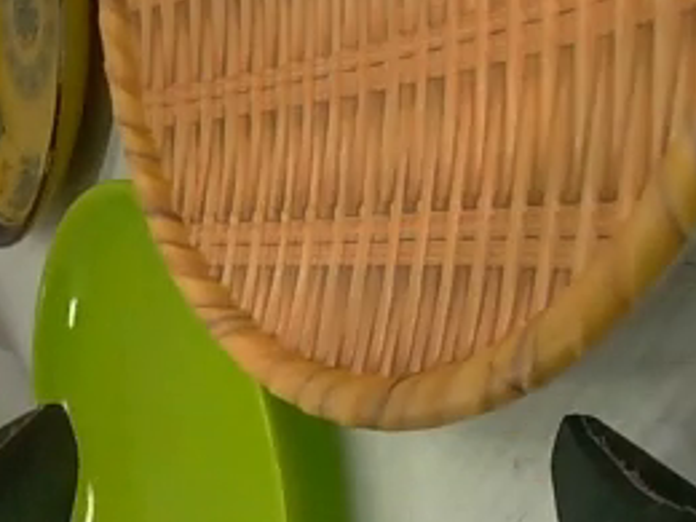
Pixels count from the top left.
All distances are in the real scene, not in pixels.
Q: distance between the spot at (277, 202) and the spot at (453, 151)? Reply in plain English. Straight line: 4.7 cm.
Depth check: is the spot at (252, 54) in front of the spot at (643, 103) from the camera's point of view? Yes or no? no
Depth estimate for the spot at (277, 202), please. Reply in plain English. About 19.8 cm.
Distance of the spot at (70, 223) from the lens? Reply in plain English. 28.3 cm or so.
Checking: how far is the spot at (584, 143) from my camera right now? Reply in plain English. It's roughly 14.2 cm from the lens.
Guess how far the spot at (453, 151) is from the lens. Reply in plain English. Maybe 16.2 cm.
